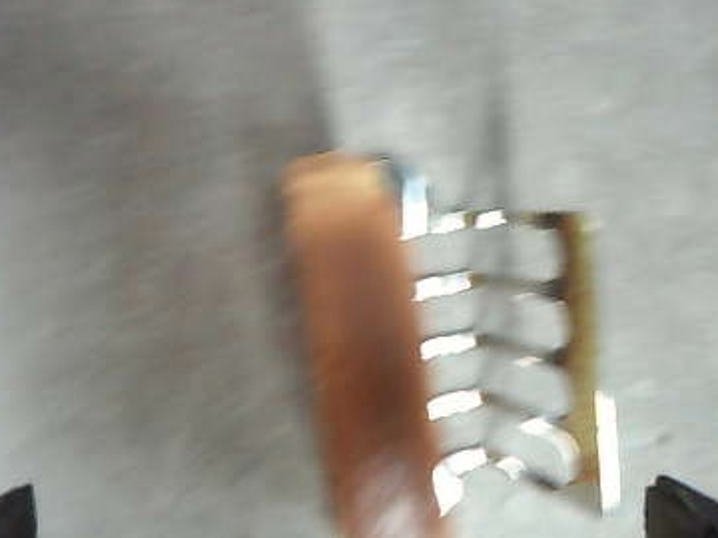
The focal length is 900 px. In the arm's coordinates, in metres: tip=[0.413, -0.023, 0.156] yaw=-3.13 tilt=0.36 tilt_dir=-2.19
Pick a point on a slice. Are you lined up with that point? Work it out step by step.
Slice: at (379, 445)
Where the gripper would land: (316, 478)
Error right in the image ≈ 0.011 m
Error up in the image ≈ 0.006 m
Image right, in the arm's axes = (cos(yaw), sin(yaw)) = (cos(-3.13), sin(-3.13)) = (-1.000, -0.012)
Image up, in the arm's axes = (-sin(yaw), cos(yaw)) = (0.012, -1.000)
Move = error right · image right + error up · image up = 0.011 · (-1.000, -0.012) + 0.006 · (0.012, -1.000) = (-0.011, -0.006) m
Goal = tip + move = (0.413, -0.023) + (-0.011, -0.006) = (0.402, -0.029) m
Distance to move = √((-0.011)² + (-0.006)²) = 0.013 m
Lined up (within 0.02 m)? 0.013 < 0.02, so yes
